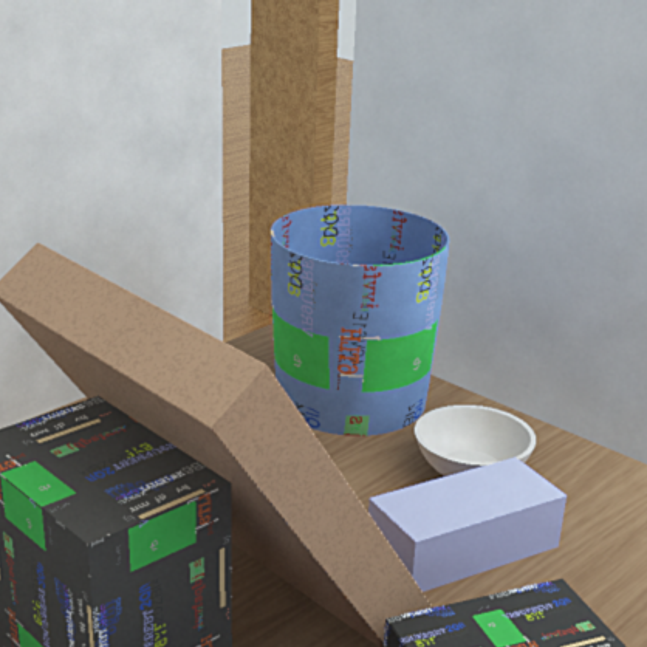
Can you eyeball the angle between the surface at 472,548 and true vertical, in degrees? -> 0 degrees
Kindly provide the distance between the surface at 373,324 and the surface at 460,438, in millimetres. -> 102 millimeters
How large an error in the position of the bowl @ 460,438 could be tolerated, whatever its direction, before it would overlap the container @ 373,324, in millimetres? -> 28 millimeters
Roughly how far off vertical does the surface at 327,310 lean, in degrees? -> 2 degrees
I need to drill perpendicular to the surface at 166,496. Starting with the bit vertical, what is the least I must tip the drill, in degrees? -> 0 degrees
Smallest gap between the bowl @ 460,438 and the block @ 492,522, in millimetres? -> 8 millimeters
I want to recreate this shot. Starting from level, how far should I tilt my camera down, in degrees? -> 24 degrees
